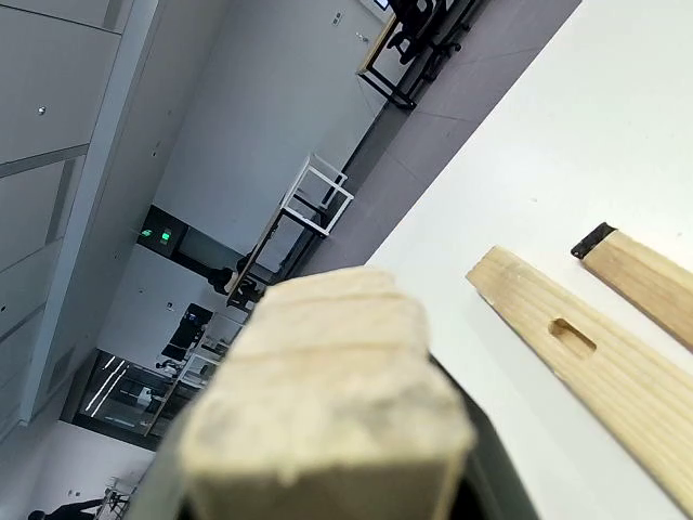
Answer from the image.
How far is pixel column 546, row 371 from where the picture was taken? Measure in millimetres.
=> roughly 191 mm
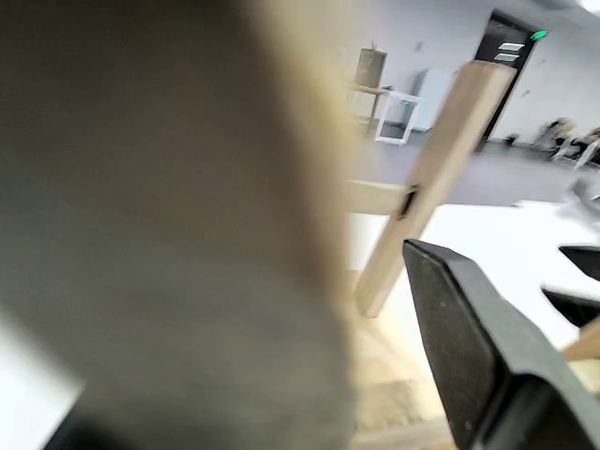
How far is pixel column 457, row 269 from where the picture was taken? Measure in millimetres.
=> roughly 70 mm
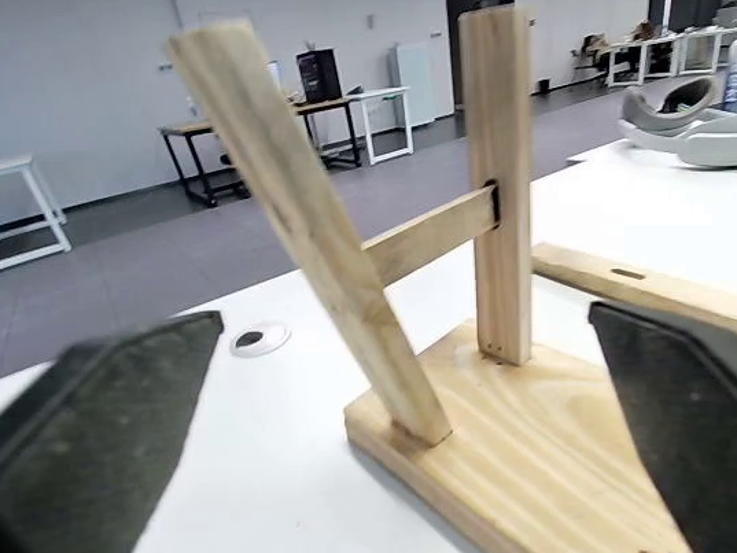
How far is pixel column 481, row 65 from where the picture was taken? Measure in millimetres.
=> roughly 216 mm
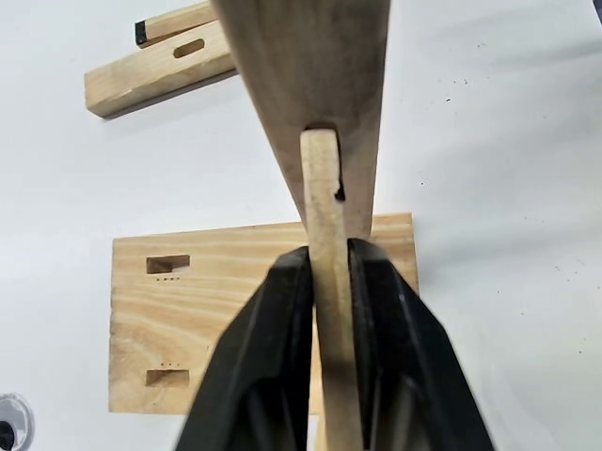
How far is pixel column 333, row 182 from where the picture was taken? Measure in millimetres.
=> roughly 81 mm
